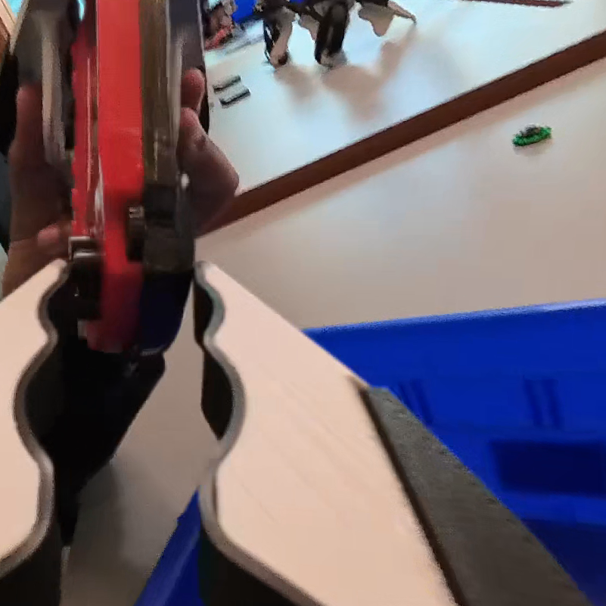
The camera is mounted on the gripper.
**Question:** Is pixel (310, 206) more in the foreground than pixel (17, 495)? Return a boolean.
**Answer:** False

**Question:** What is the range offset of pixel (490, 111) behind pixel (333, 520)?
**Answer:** 0.643 m.

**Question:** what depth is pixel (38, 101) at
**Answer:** 0.219 m.

